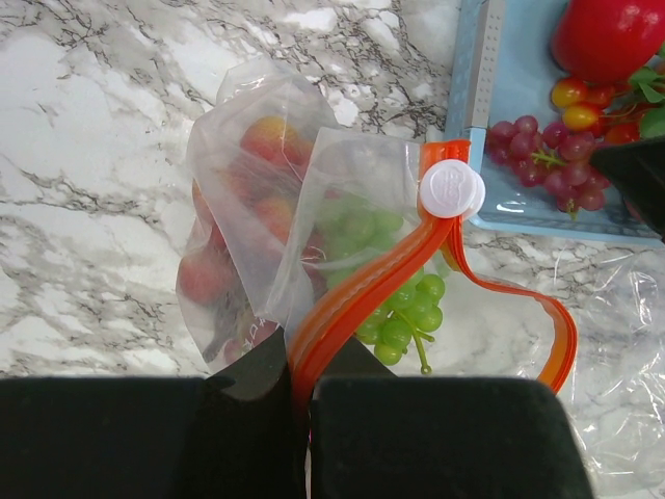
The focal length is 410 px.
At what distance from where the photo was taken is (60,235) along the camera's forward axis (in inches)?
12.20

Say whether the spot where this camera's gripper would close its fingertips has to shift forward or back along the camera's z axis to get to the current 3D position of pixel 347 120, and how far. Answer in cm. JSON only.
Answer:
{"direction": "forward", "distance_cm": 18.2}

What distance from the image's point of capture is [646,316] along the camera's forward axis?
0.410 metres

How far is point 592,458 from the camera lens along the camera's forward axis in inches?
16.87

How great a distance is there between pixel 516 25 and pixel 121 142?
0.334 metres

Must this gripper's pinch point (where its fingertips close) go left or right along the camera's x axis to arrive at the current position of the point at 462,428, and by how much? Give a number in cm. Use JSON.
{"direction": "right", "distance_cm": 1.7}

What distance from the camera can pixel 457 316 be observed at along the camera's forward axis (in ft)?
1.232

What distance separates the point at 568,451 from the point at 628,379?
0.496 meters

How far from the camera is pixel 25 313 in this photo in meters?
0.315

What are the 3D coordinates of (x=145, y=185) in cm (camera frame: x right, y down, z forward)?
(-14.8, -5.4, 31.4)

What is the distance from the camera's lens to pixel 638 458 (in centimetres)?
43.9

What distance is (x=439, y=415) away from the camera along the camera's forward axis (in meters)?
0.031

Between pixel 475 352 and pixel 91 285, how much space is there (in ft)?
1.111

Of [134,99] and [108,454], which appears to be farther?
[134,99]

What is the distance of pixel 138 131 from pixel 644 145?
0.353 m

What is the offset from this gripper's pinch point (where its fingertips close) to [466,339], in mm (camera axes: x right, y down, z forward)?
(129, 60, 231)

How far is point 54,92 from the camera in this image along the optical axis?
0.294 metres

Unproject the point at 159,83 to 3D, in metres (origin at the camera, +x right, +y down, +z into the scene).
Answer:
(-0.133, -0.129, 0.304)

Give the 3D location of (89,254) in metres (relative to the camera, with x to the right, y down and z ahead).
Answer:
(-0.193, -0.001, 0.316)

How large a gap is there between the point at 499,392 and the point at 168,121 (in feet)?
1.085

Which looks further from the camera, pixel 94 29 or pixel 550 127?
pixel 550 127

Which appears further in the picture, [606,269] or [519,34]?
[606,269]

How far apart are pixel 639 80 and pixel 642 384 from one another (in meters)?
0.305

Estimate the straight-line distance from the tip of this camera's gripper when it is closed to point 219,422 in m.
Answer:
0.112

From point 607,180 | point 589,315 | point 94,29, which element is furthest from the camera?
point 589,315

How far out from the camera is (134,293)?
0.326 meters

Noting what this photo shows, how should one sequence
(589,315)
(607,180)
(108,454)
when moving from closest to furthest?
(108,454) → (607,180) → (589,315)
